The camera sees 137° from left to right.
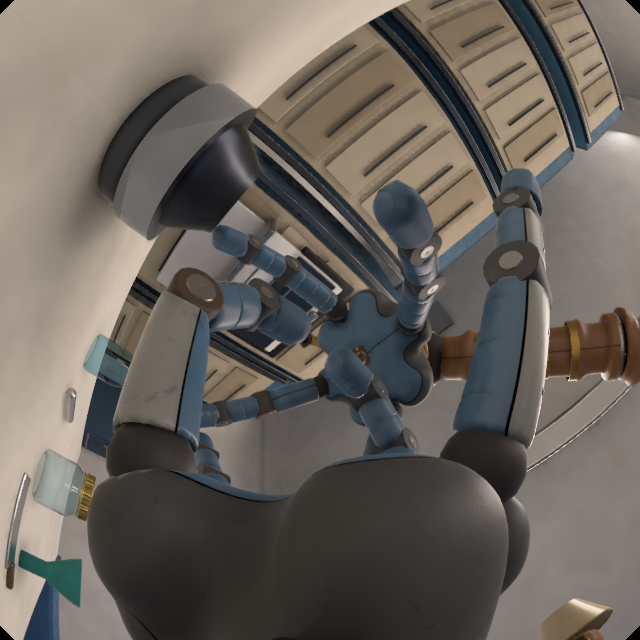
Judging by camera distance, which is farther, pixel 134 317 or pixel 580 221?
pixel 580 221

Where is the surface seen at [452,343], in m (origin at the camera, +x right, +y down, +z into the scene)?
(0.172, 0.031, 0.316)

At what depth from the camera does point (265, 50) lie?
13.0 cm

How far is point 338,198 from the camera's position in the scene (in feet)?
4.05

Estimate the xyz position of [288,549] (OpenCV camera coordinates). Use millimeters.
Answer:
(-4, 28, 24)

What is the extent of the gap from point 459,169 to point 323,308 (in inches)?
55.30

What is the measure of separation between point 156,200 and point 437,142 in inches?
55.57

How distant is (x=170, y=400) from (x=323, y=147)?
4.149ft

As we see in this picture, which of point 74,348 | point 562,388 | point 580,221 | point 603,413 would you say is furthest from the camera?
point 580,221

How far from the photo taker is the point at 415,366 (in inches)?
8.19

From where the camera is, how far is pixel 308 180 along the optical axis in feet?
3.71

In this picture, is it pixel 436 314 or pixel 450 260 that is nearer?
pixel 450 260

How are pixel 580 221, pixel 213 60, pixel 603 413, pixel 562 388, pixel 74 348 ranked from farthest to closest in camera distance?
pixel 580 221 → pixel 562 388 → pixel 603 413 → pixel 74 348 → pixel 213 60

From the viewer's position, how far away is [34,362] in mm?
115

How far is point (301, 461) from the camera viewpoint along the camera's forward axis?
115.16 inches

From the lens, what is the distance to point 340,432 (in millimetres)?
2785

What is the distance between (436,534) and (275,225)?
1.19 meters

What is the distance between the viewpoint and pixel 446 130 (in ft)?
3.29

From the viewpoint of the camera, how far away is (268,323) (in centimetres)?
12.9

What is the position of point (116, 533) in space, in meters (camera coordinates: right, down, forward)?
(-0.034, 0.035, 0.025)

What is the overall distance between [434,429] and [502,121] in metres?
2.35

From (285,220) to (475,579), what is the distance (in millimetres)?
1290

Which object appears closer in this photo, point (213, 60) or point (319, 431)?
point (213, 60)
